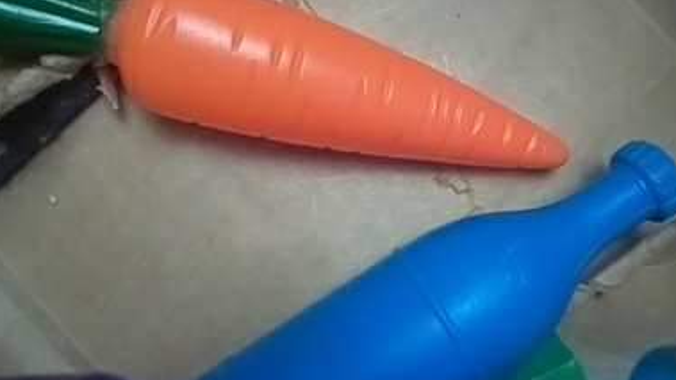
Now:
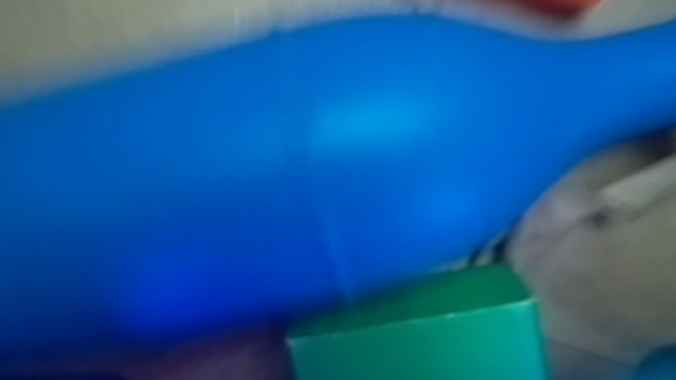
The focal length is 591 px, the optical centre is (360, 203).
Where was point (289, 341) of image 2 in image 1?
out of view
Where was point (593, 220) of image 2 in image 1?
[595, 295]
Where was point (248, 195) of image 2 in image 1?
[425, 357]
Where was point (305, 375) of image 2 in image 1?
out of view
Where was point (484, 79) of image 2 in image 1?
[522, 257]
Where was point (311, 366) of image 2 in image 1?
out of view
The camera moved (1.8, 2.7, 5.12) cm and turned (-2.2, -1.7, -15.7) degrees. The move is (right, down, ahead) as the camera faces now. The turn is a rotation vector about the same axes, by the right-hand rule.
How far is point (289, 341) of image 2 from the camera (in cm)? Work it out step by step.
Same point in image 1: out of view, so can't triangulate
Depth ≈ 6.7 cm
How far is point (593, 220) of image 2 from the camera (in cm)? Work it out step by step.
Same point in image 1: (595, 295)
Lens distortion: small
Without the rotation = (595, 295) rotated by (2.2, 1.7, 15.7) degrees = (583, 336)
Disparity in y = 336 − 220 = 116 px
Pixels from centre = 336 − 203 = 133 px
Depth = (focal length × move down − pixels from centre × move ahead) ÷ disparity = (591 × 2.7 − 133 × 5.12) ÷ 116 = (1595.7 − 680.96) ÷ 116 = 914.74 ÷ 116 = 7.9 cm
